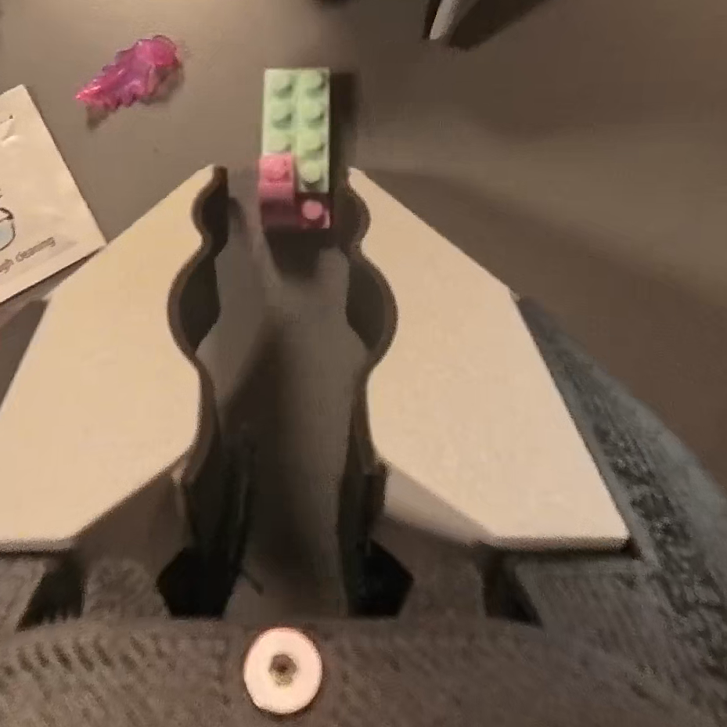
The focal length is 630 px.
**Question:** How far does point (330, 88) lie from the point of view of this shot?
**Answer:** Approx. 5.9 inches

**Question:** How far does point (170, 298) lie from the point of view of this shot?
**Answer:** Approx. 3.6 inches

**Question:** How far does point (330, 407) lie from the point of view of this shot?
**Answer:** Approx. 5.8 inches

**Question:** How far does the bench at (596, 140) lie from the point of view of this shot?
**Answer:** Approx. 6.1 inches

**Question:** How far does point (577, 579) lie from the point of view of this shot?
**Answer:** Approx. 2.7 inches

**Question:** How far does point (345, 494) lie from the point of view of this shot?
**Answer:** Approx. 5.7 inches

